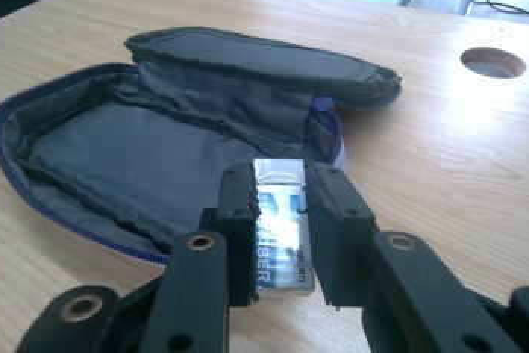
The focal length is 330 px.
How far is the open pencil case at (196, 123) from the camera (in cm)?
22.6
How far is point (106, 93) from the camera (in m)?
0.271
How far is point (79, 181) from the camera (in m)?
0.207
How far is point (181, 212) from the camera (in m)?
0.192
